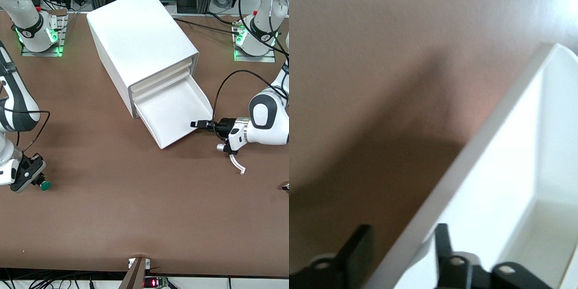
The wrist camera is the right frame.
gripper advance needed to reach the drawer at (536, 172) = 0.17 m
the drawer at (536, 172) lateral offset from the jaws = 0.14 m to the right
